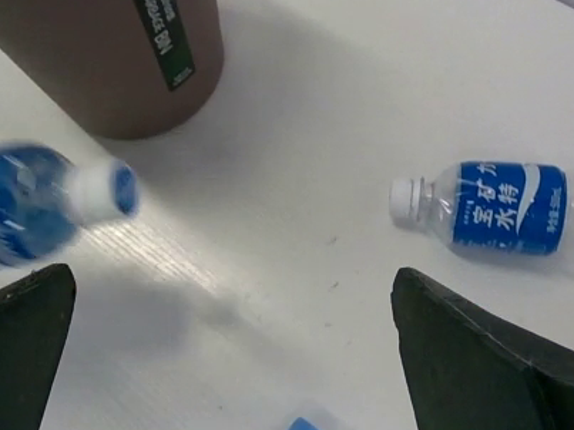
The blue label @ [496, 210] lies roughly 0.284 metres from the fingertips.
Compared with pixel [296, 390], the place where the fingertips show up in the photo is higher.
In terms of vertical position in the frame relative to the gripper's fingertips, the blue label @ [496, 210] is further up.
